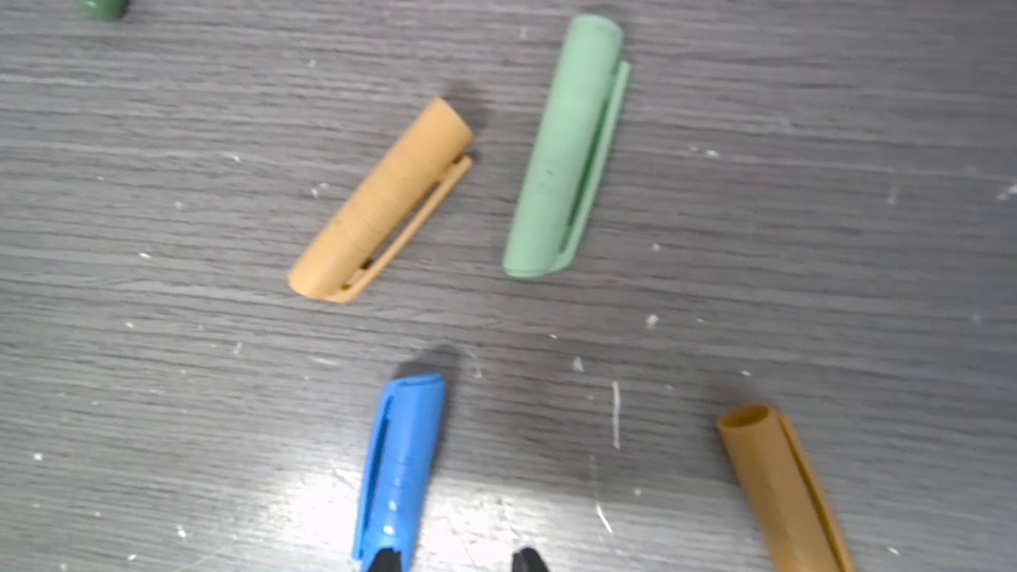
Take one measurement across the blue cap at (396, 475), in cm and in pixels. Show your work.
Actual span ≈ 1.8 cm
Edge pixels: (364, 468), (428, 482)
Apparent span = sqrt((428 - 364)^2 + (482 - 468)^2) = 66 px
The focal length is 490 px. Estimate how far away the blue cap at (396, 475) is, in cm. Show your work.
Depth = focal length * actual span / apparent span = 490 * 1.8 / 66 = 13.4 cm
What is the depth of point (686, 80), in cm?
12.1
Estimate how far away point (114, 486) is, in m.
0.147
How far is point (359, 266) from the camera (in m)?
0.126
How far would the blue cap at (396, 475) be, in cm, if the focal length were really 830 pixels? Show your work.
Depth = focal length * actual span / apparent span = 830 * 1.8 / 66 = 22.6 cm
